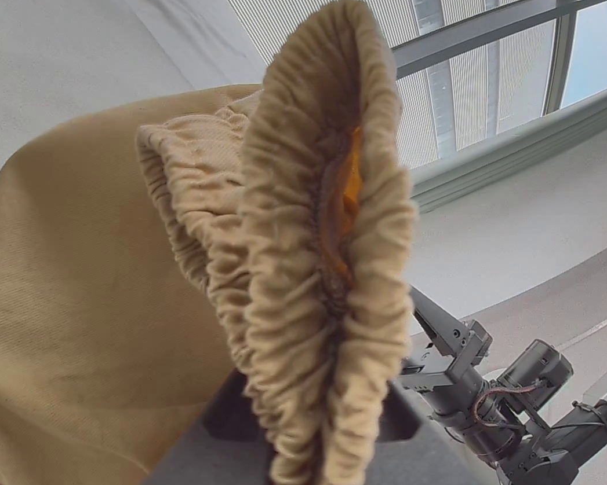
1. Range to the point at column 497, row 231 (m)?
Maybe 1.81 m.
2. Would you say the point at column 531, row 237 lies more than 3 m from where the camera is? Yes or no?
No.
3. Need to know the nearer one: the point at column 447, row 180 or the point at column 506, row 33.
The point at column 506, row 33, by the look of it.
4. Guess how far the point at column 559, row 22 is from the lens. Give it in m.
Approximately 1.04 m.
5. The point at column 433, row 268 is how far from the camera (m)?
Roughly 1.92 m.
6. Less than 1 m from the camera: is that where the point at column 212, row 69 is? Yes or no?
Yes.
